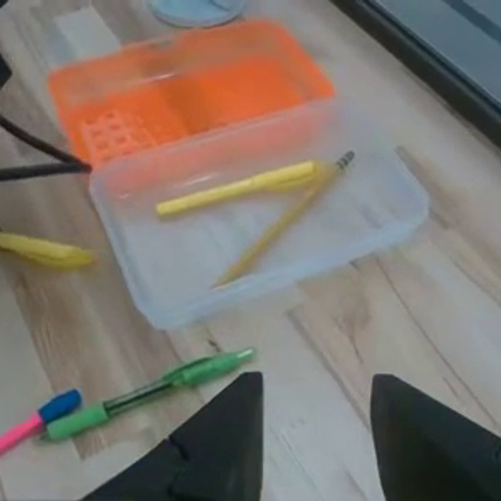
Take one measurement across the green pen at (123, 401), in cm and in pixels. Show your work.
Real span ≈ 13.3 cm
Endpoints: (47, 433), (254, 349)
Span in pixels = √((254 - 47)² + (433 - 349)²) = 223 px
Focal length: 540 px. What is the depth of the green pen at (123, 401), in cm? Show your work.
Depth = focal length × real span / span in pixels = 540 × 13.3 / 223 = 32.2 cm
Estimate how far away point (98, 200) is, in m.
0.379
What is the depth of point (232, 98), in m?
0.479
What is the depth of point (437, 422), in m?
0.082
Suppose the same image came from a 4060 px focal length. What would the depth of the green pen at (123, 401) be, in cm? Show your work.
Depth = focal length × real span / span in pixels = 4060 × 13.3 / 223 = 242.1 cm
